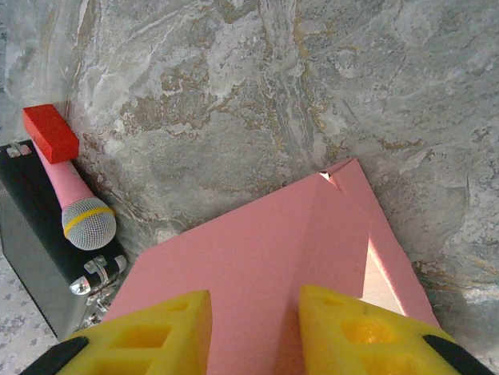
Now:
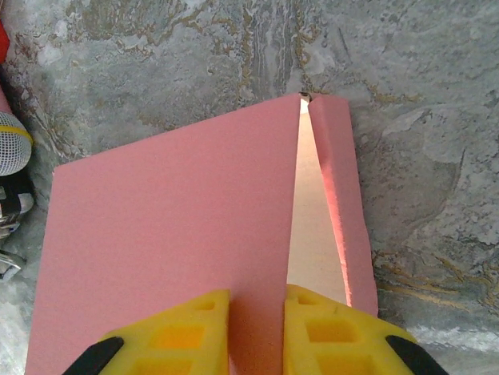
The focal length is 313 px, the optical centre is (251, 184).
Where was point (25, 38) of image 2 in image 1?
[91, 136]
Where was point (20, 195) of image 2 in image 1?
[116, 258]
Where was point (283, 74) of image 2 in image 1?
[308, 138]
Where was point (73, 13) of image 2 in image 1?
[126, 113]
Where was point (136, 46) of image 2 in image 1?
[183, 131]
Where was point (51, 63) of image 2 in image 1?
[116, 152]
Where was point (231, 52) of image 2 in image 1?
[262, 126]
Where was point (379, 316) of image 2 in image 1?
[435, 311]
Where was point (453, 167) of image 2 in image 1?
[462, 190]
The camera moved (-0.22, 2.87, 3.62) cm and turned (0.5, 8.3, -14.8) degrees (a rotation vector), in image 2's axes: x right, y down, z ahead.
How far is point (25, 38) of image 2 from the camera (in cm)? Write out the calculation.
Match in image 1: (91, 136)
Lens distortion: small
Corrected for the turn = (91, 136) rotated by (-0.5, -8.3, 14.8) degrees = (49, 86)
Parallax in y = 86 - 38 = 48 px
Pixels from centre = 86 - 184 = -98 px
Depth = (focal length × move down - pixels from centre × move ahead) / parallax = (313 × 2.87 - (-98) × 3.62) / 48 = (898.31 - (-354.76)) / 48 = 1253.07 / 48 = 26.1 cm
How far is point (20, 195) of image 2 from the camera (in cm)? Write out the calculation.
Match in image 1: (116, 258)
Lens distortion: small
Corrected for the turn = (116, 258) rotated by (-0.5, -8.3, 14.8) degrees = (42, 221)
Parallax in y = 221 - 195 = 26 px
Pixels from centre = 221 - 184 = 37 px
Depth = (focal length × move down - pixels from centre × move ahead) / parallax = (313 × 2.87 - 37 × 3.62) / 26 = (898.31 - 133.94) / 26 = 764.37 / 26 = 29.4 cm
